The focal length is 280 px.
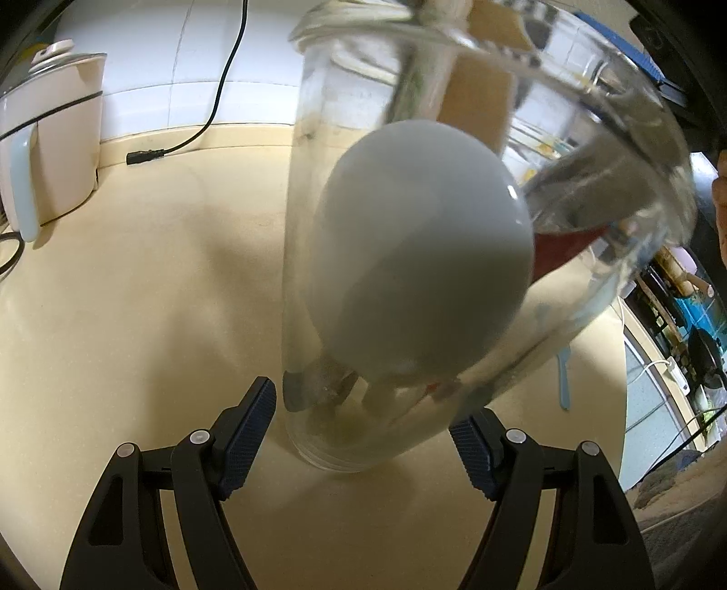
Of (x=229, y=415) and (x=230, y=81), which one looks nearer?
(x=229, y=415)

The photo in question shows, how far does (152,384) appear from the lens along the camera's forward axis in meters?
0.117

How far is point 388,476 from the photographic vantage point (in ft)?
0.401

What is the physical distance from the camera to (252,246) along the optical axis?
8.64 inches

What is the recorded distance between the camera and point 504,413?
0.547 ft

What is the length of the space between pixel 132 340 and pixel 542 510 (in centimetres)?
28.0

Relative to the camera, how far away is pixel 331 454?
0.122m

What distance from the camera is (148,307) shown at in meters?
0.148

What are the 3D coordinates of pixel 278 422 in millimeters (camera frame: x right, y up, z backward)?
(-40, -59, -129)

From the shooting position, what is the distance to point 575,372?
0.731 ft

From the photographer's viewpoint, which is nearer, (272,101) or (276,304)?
(276,304)

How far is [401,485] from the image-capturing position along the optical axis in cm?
12.0

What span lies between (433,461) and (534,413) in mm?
102

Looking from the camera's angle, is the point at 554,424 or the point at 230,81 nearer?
the point at 554,424

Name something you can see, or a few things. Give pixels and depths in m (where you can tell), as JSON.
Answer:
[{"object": "cream tabletop", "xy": [136, 295], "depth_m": 0.150}, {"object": "clear glass jar", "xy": [318, 272]}]

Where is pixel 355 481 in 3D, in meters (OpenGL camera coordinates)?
(-0.001, -0.085, -0.117)

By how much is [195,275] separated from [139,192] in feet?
0.604

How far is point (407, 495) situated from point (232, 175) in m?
0.377
